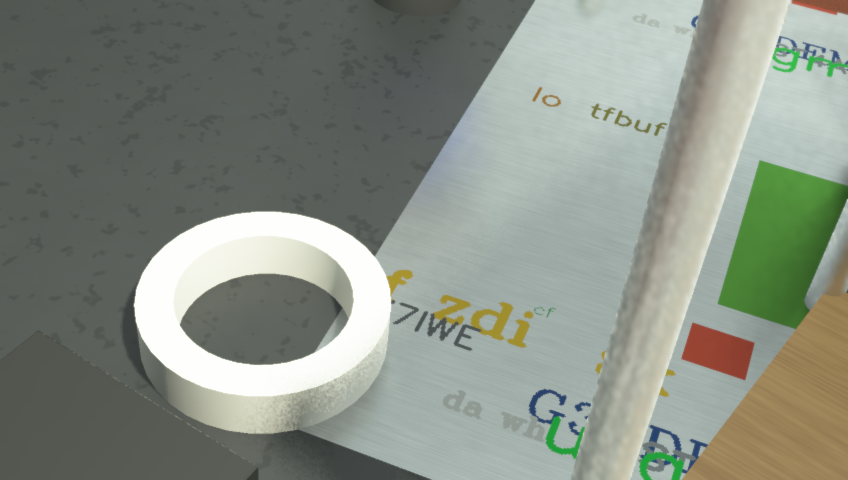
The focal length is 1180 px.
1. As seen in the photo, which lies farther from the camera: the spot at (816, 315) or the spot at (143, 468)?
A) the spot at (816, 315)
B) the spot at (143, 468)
A)
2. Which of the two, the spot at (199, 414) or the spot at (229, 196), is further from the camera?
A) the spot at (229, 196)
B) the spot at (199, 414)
A)
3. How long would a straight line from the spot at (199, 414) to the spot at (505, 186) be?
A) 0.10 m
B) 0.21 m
B)
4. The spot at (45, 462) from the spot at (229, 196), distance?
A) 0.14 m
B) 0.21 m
B)
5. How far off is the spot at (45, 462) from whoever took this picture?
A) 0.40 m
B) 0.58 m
A)
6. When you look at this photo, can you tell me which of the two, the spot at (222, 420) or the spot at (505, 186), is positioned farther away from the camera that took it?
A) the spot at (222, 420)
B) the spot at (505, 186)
B)
